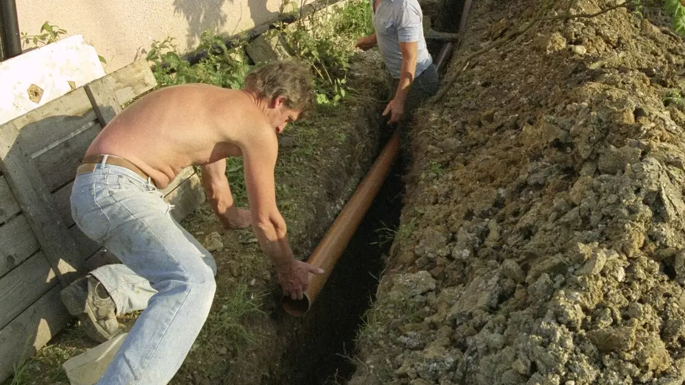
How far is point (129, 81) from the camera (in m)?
4.465
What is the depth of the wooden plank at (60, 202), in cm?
378.5
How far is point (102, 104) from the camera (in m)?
4.191
